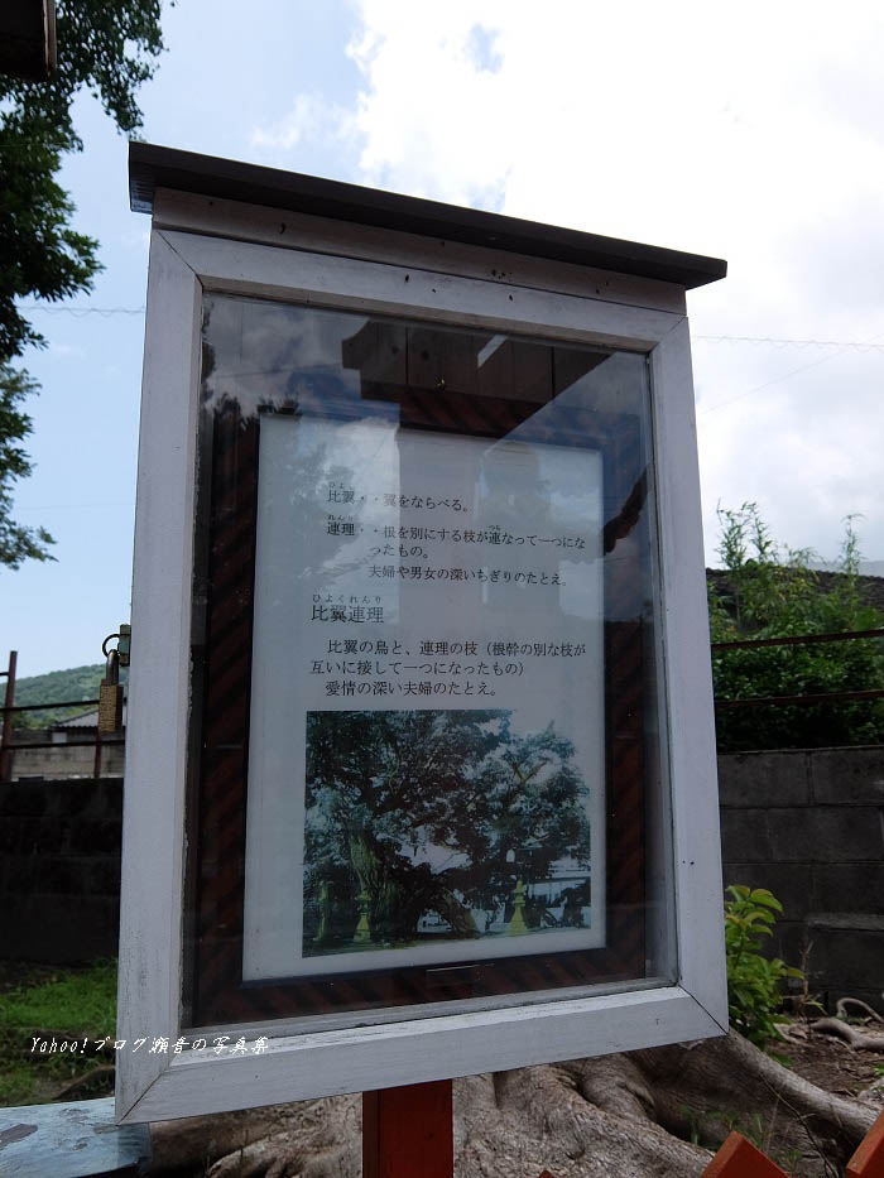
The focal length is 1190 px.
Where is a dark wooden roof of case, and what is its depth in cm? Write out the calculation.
Pixel: (402, 214)
Opposite edges: (129, 163), (725, 269)
Span in the image = sqrt((725 - 129)^2 + (269 - 163)^2) = 605 px
Actual span ≈ 39.6 cm
Distance = focal length * actual span / span in the image = 1190 * 39.6 / 605 = 77.9 cm
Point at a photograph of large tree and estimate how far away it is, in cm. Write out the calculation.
Pixel: (438, 831)
Opposite edges: (304, 831), (587, 831)
Span in the image = 587 - 304 = 283 px
Actual span ≈ 18.5 cm
Distance = focal length * actual span / span in the image = 1190 * 18.5 / 283 = 77.8 cm
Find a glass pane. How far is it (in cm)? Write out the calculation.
Pixel: (419, 671)
Opposite edges: (414, 327), (430, 1009)
Span in the image = sqrt((430 - 414)^2 + (1009 - 327)^2) = 682 px
Actual span ≈ 45.1 cm
Distance = focal length * actual span / span in the image = 1190 * 45.1 / 682 = 78.7 cm
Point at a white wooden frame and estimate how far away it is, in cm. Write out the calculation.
Pixel: (167, 615)
Opposite edges: (375, 230), (400, 1082)
Span in the image = sqrt((400 - 375)^2 + (1082 - 230)^2) = 852 px
Actual span ≈ 54.0 cm
Distance = focal length * actual span / span in the image = 1190 * 54.0 / 852 = 75.4 cm
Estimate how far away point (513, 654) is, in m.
0.813
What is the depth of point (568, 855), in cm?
81.4
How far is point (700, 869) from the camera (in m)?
0.808
